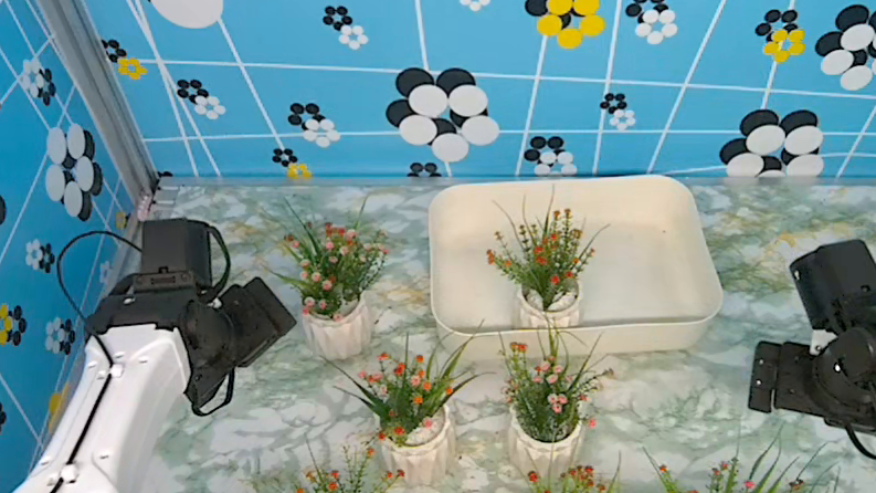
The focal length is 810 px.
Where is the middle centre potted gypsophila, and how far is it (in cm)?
(548, 387), 86.2 cm
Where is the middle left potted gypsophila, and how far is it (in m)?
(410, 396), 0.849 m
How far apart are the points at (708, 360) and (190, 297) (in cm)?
65.7
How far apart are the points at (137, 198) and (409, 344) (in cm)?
52.8
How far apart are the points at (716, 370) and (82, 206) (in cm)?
86.8
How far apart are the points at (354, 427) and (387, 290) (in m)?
0.205
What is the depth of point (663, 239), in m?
1.163
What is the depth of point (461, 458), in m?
0.947
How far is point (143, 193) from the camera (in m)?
1.258
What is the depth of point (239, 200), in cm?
121.0
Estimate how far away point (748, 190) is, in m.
1.228
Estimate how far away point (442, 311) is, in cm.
107.6
